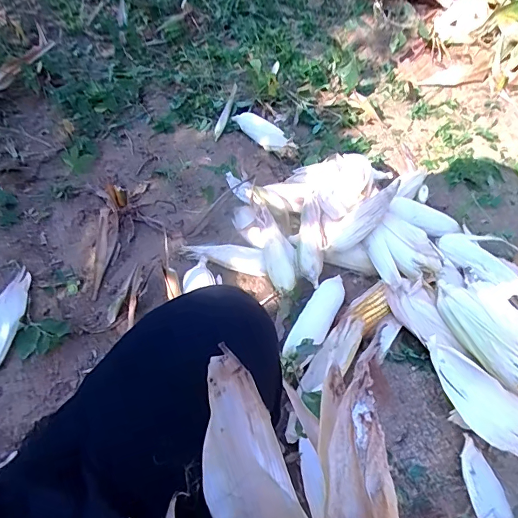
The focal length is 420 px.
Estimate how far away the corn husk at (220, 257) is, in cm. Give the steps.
Opposite edges: (180, 247), (265, 266)
Physical size ~ 18.0 cm
Size in pixels = sqrt((265 - 180)**2 + (266 - 247)**2) = 87 px
Depth = focal length * physical size / size in pixels = 420 * 18.0 / 87 = 86.9 cm
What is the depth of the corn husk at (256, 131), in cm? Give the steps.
Opposite edges: (240, 114), (283, 148)
Physical size ~ 15.1 cm
Size in pixels = sqrt((283 - 240)**2 + (148 - 114)**2) = 55 px
Depth = focal length * physical size / size in pixels = 420 * 15.1 / 55 = 115.3 cm
